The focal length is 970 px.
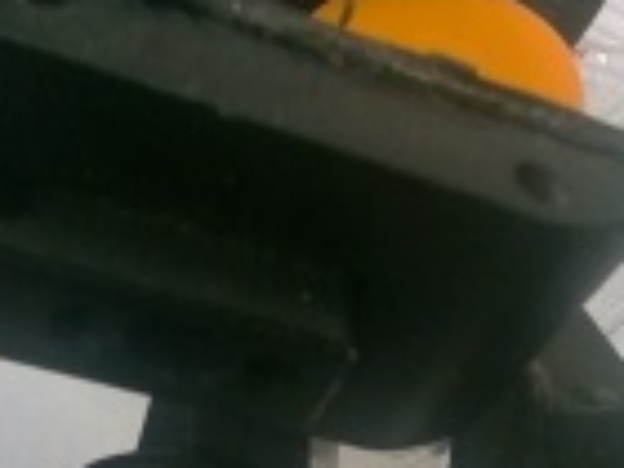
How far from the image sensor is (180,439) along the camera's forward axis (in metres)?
0.08

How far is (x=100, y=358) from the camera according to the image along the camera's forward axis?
64 mm

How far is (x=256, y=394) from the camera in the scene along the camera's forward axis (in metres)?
0.06

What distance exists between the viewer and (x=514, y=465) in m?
0.08

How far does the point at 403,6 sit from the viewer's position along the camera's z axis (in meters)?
0.08

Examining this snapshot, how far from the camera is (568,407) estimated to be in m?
0.07

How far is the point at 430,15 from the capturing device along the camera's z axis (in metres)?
0.08
